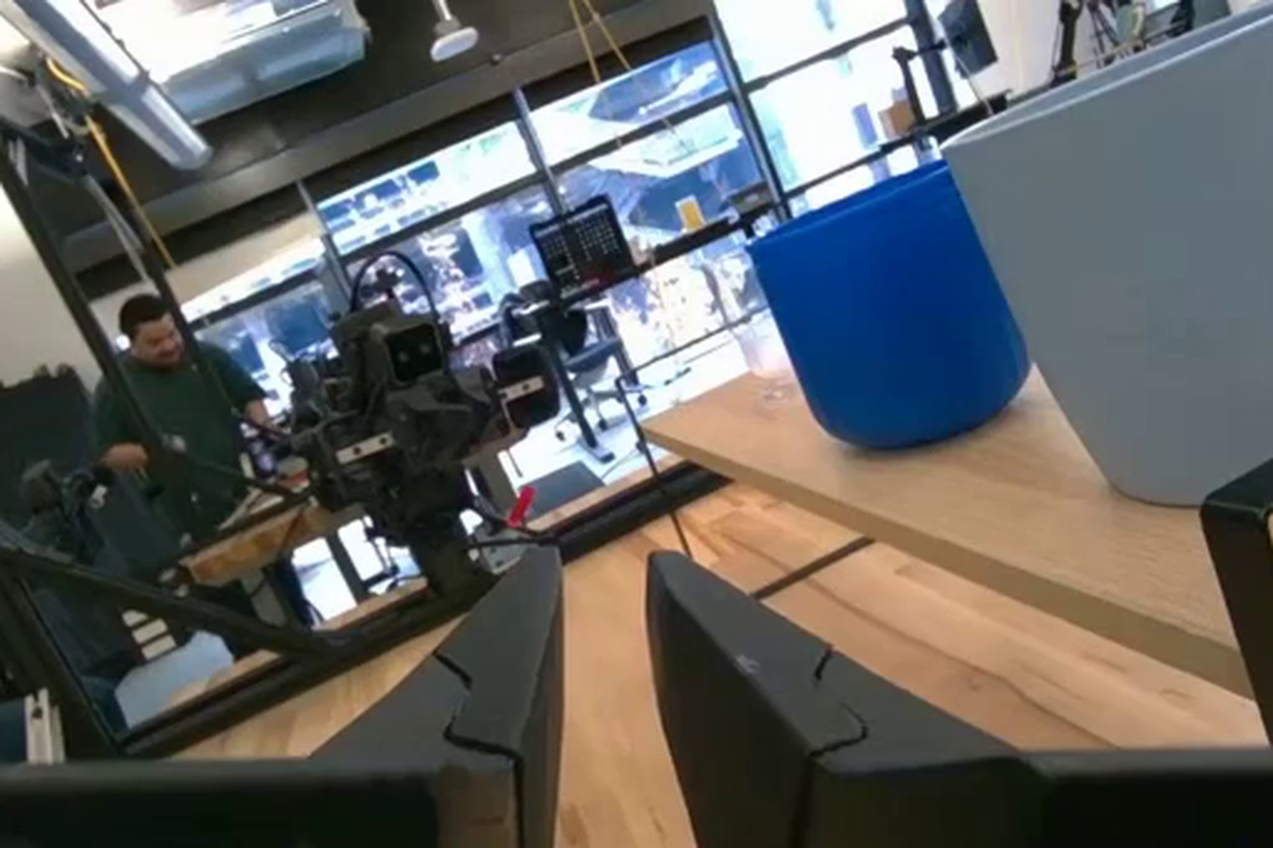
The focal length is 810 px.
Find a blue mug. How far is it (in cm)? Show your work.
Location: (896, 299)
Endpoints: (843, 199), (944, 440)
Span in pixels = √((944 - 843)² + (440 - 199)²) = 261 px
Actual span ≈ 9.3 cm
Depth = focal length × actual span / span in pixels = 810 × 9.3 / 261 = 28.9 cm
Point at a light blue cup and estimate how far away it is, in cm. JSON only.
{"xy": [1172, 249], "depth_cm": 16.0}
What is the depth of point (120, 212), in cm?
427.1
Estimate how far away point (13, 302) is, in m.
3.877
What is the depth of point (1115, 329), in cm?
17.6
